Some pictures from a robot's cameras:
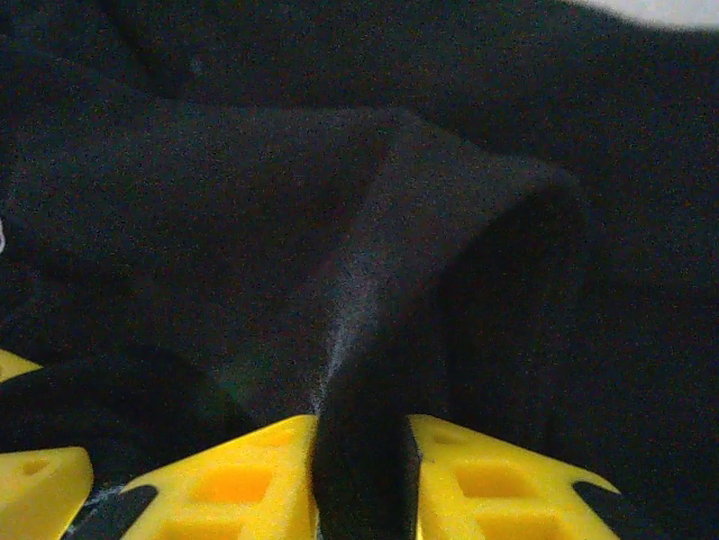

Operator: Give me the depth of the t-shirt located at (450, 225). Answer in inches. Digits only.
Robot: 3.4
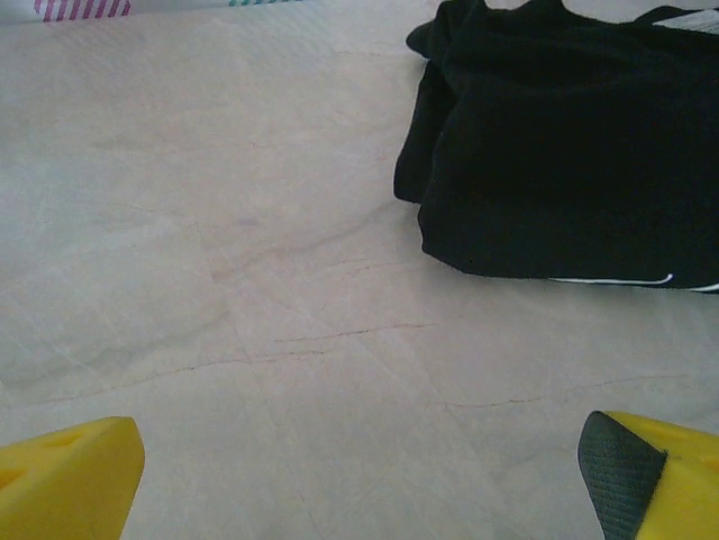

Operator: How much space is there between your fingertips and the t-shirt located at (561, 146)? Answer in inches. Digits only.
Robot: 5.1
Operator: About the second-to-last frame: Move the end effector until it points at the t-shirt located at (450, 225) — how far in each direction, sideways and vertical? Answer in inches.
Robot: 0.7 to the right and 1.7 up
